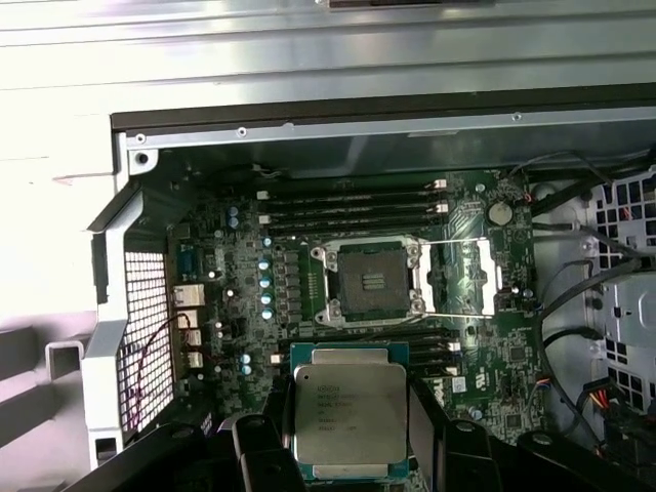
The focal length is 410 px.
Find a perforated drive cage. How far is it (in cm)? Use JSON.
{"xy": [145, 368], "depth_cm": 25.7}
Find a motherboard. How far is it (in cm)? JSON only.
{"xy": [417, 258], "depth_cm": 34.5}
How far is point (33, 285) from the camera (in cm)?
35.7
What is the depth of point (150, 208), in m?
0.234
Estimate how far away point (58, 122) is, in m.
0.195
